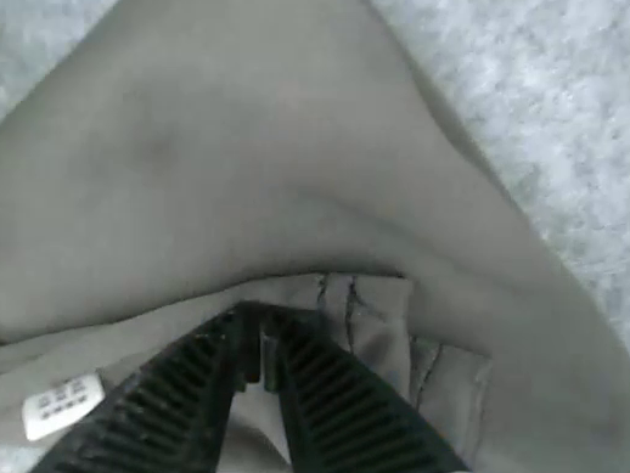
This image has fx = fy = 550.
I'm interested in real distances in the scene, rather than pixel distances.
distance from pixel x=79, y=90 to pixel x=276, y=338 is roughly 68 mm
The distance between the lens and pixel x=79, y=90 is 116 mm.
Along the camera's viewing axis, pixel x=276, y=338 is 119 mm out.
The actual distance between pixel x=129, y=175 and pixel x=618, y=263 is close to 120 mm.
